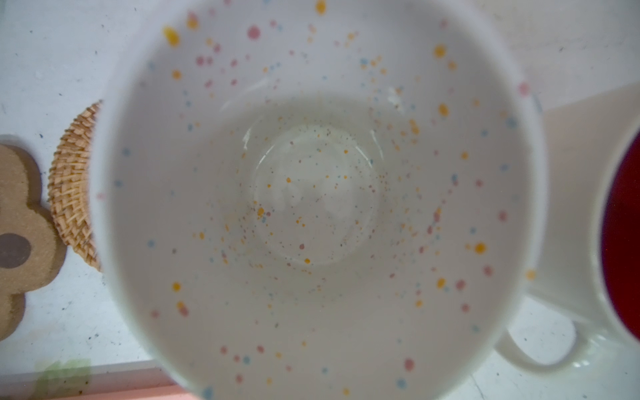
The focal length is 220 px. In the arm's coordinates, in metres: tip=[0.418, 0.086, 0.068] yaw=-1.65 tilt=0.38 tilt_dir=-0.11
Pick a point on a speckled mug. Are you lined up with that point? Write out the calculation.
Speckled mug: at (312, 193)
Where the gripper would land: (310, 284)
Gap right in the image ≈ 0.001 m
Gap up in the image ≈ 0.057 m
Image right, in the arm's axes = (cos(yaw), sin(yaw)) = (cos(-1.65), sin(-1.65)) = (-0.079, -0.997)
Image up, in the arm's axes = (-sin(yaw), cos(yaw)) = (0.997, -0.079)
Move = gap right × image right + gap up × image up = 0.001 × (-0.079, -0.997) + 0.057 × (0.997, -0.079) = (0.057, -0.005) m
Goal = tip + move = (0.418, 0.086) + (0.057, -0.005) = (0.475, 0.081) m
Length of the move = √(0.057² + (-0.005)²) = 0.057 m
Lined up (within 0.02 m)? 0.057 ≥ 0.02, so no
